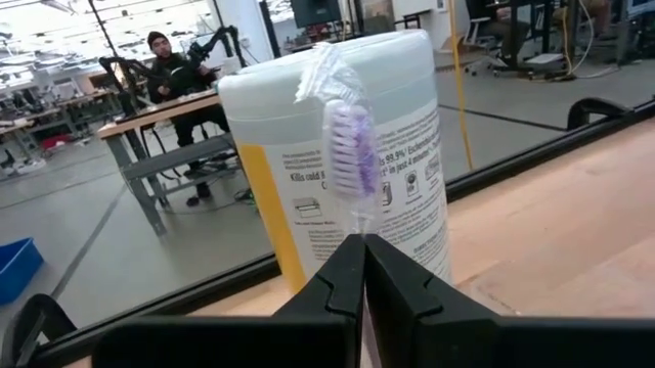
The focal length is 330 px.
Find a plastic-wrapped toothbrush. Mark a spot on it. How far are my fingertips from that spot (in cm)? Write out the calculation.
Where the fingertips would meet: pixel (360, 245), depth ~ 11.0 cm
Plastic-wrapped toothbrush: pixel (331, 83), depth ~ 12.1 cm
Forward = object depth - fingertip depth = 12.1 - 11.0 = 1.1 cm
Right of the fingertips ~ -1.0 cm
Down from the fingertips ~ -5.7 cm
Distance = sqrt(forward**2 + right**2 + down**2) = sqrt(1.1**2 + (-1.0)**2 + (-5.7)**2) = 5.9 cm
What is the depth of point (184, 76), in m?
2.481
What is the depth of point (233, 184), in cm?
302.2
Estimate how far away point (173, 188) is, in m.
2.585
